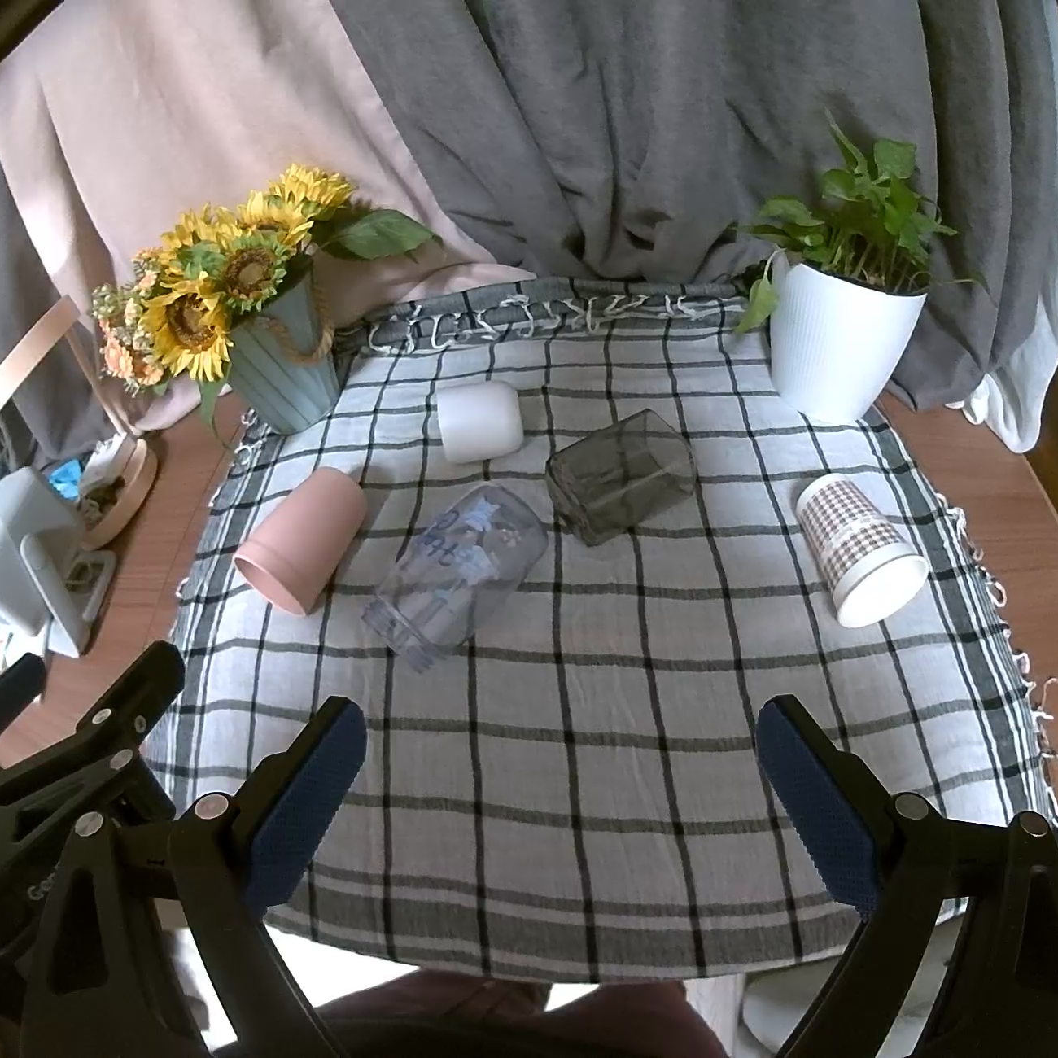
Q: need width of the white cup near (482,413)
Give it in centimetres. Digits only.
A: 6.4
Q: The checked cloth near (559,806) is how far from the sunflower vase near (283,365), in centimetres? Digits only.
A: 45.7
